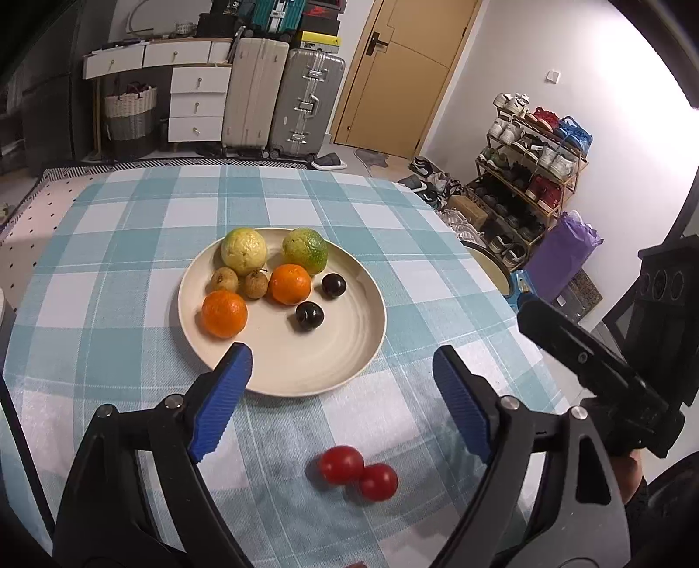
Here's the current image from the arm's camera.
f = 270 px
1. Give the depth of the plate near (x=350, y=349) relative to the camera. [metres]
0.264 m
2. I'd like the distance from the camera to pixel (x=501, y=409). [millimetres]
67 mm
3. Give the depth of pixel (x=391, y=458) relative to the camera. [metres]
0.199 m
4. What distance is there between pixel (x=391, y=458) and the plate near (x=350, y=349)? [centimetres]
11.9 cm
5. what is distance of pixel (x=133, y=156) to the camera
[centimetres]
120.8 cm
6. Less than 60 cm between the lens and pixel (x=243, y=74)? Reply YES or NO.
NO
